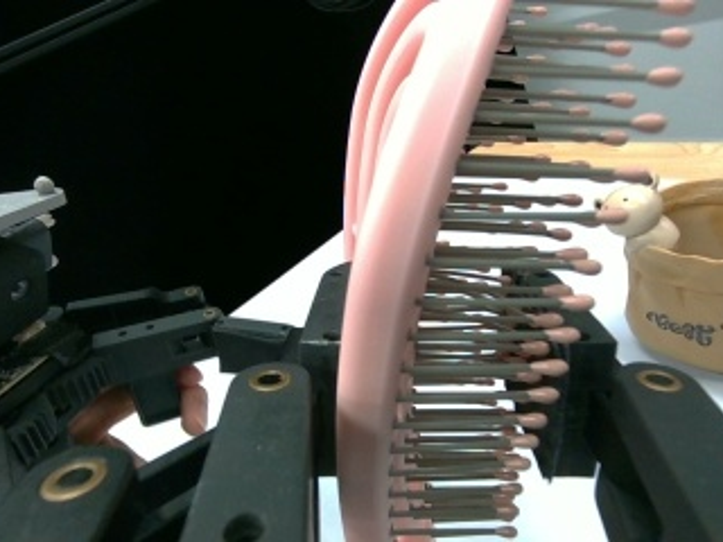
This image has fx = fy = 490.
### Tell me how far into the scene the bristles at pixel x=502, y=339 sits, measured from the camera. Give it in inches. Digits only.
3.1

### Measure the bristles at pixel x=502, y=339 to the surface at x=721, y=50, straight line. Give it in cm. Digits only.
146.9

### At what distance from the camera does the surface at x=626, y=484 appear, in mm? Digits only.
68

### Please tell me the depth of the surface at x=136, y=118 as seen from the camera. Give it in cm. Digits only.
109.5

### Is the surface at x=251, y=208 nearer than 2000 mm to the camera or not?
Yes

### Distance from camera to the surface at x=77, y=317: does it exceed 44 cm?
No

